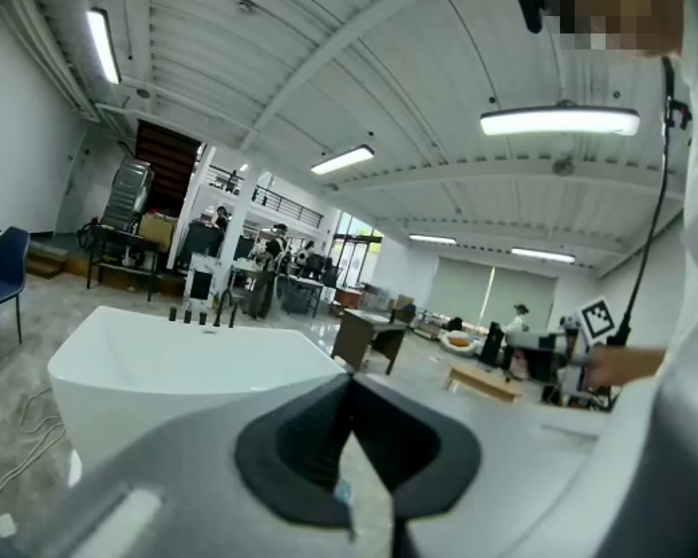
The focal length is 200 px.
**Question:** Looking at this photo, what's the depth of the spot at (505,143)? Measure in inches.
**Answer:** 75.7 in

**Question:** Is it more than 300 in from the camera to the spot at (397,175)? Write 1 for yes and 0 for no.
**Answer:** 0

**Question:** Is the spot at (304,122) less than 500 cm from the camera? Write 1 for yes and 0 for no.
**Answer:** 1

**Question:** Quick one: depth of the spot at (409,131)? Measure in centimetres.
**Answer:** 240.5 cm

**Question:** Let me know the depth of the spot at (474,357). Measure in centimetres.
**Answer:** 583.3 cm

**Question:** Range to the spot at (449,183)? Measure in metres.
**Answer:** 3.419 m

